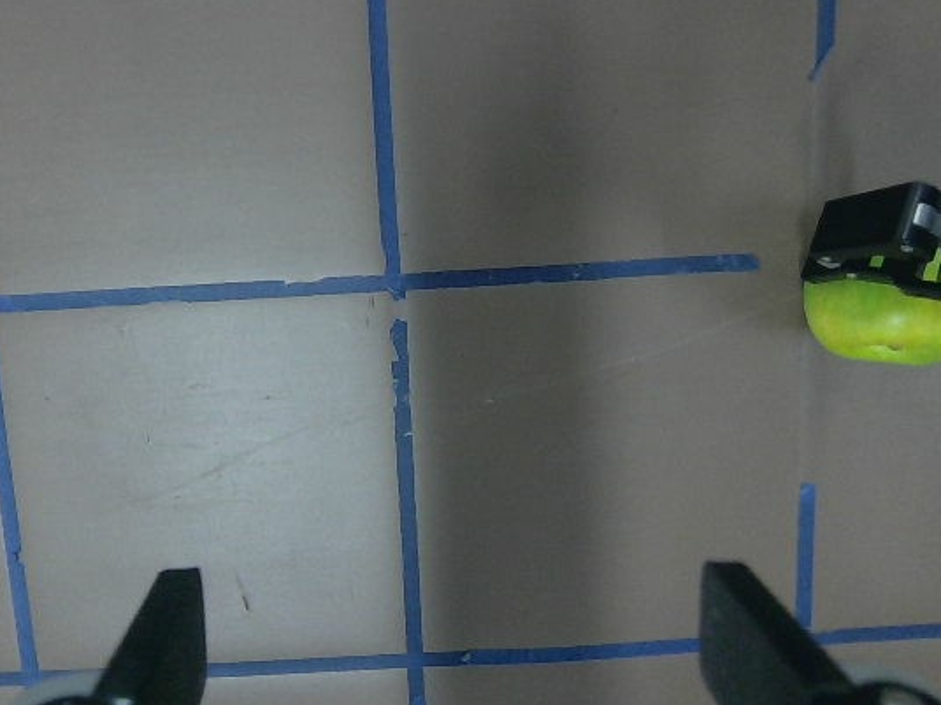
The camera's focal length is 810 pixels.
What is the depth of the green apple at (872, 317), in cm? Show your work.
True size ≈ 3.9 cm
Edge pixels: (872, 283), (872, 360)
Apparent size = 360 - 283 = 77 px
Distance from the camera = focal length * true size / apparent size = 810 * 3.9 / 77 = 41.0 cm
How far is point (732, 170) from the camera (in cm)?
45.3
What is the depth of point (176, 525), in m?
0.490
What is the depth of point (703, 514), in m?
0.487
